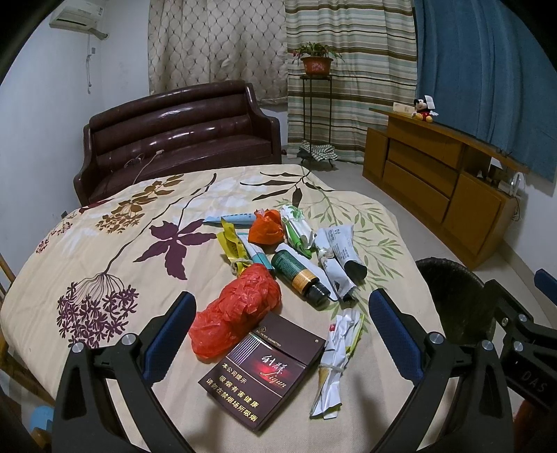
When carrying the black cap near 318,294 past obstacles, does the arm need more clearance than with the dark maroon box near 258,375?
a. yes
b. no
b. no
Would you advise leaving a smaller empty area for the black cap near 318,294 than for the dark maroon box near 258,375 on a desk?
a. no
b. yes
b. yes
